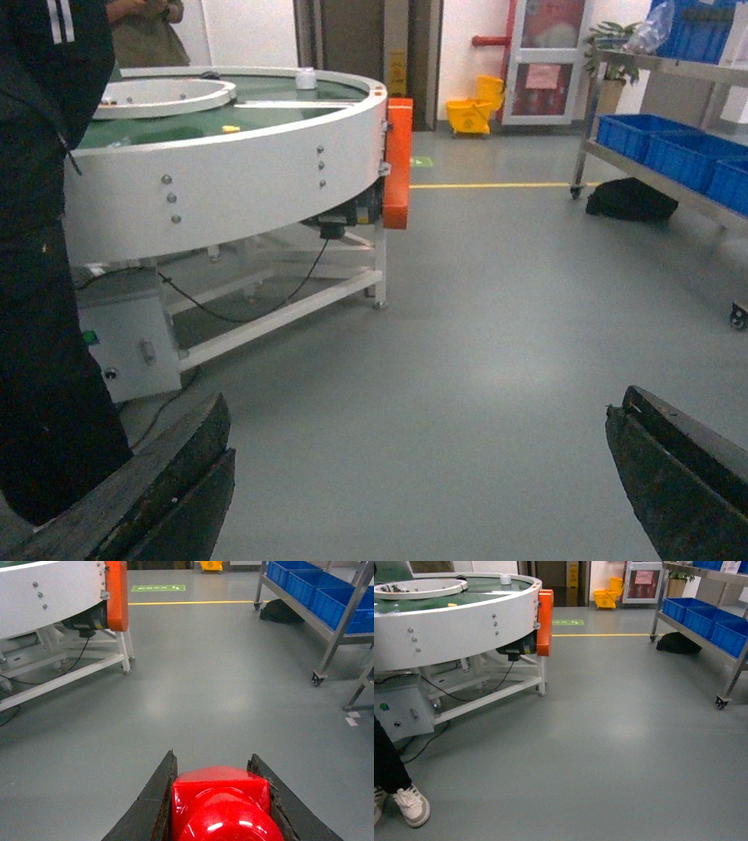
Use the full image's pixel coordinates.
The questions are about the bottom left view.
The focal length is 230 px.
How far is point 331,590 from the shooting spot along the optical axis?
1717mm

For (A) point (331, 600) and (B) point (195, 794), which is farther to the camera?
(A) point (331, 600)

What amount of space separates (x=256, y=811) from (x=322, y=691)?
6.095ft

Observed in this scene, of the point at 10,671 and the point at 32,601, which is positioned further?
the point at 10,671

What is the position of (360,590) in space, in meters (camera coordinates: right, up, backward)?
(0.924, 0.635, -1.257)

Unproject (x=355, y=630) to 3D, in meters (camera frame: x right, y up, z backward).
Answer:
(1.048, 0.493, -1.464)

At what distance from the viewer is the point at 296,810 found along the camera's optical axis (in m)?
0.068

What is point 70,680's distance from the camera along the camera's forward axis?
1.515 m

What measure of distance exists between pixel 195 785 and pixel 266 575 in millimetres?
2886

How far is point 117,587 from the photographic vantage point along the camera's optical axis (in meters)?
1.311

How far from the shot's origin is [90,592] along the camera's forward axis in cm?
121.1

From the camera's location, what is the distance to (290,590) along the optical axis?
6.596ft

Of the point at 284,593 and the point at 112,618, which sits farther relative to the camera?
the point at 284,593

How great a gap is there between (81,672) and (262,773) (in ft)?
5.473

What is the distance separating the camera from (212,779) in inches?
3.08

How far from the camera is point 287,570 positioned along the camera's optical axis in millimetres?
2035

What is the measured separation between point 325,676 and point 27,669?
2077mm
